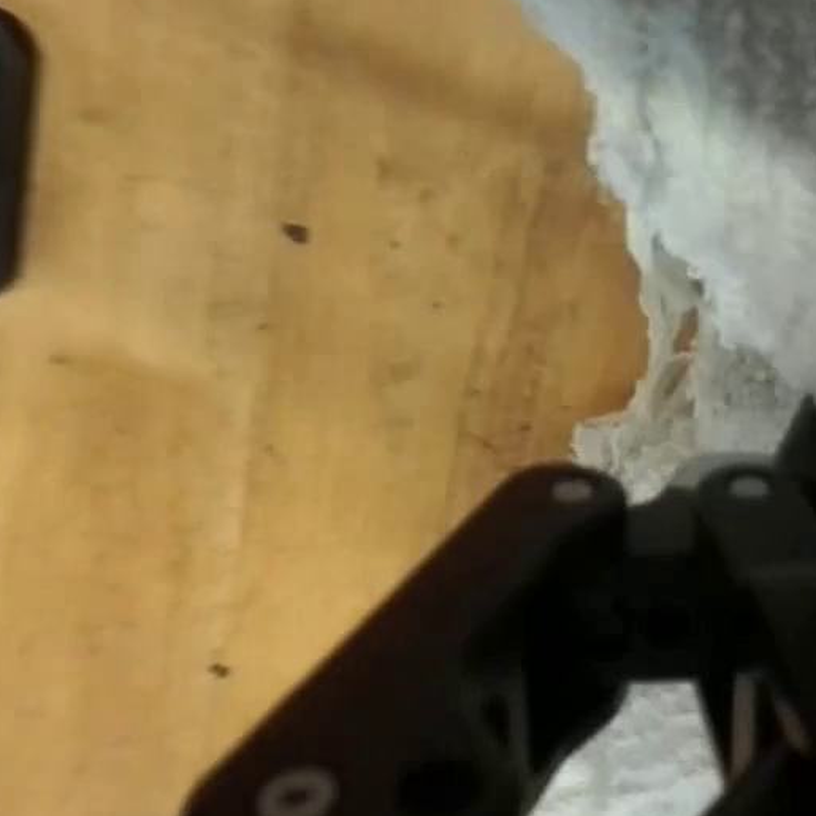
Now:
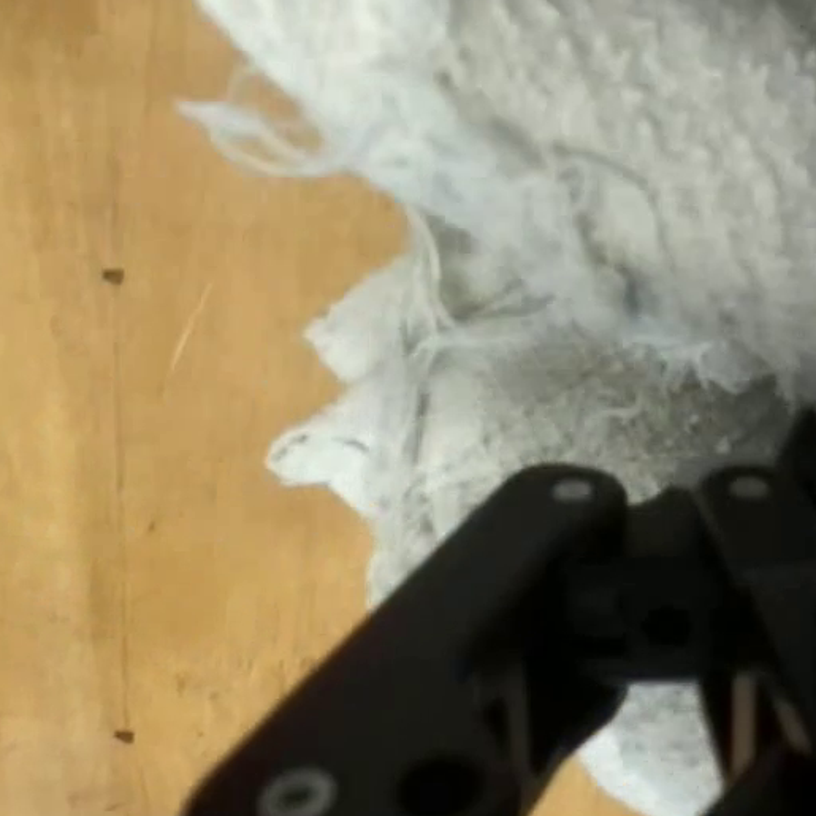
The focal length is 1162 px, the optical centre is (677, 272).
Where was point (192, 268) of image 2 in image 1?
out of view
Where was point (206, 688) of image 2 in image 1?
[415, 183]
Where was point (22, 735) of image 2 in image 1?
[164, 213]
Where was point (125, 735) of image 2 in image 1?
[296, 233]
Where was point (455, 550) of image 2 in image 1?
on the gripper
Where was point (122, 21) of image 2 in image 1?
out of view
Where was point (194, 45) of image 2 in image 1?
out of view
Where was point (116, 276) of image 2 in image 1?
out of view
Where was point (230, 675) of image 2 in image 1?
[450, 169]
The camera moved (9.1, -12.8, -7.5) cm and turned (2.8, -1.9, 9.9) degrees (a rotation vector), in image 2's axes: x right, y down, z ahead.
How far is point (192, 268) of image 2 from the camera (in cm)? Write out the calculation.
In image 1: out of view, so can't triangulate
Estimated depth ≈ 32.7 cm
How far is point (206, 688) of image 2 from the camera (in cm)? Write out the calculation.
In image 1: (415, 183)
Lens distortion: small
Corrected for the turn = (415, 183) rotated by (-2.8, 1.9, -9.9) degrees = (449, 283)
Shift in y = 283 - 688 = -405 px
Pixels from centre = 283 - 272 = 11 px
Depth = (focal length · move down - pixels from centre · move ahead) / shift = (1162 · (-12.8) - 11 · (-7.5)) / (-405) = (-14873.6 - (-82.5)) / (-405) = -14791.1 / (-405) = 36.5 cm
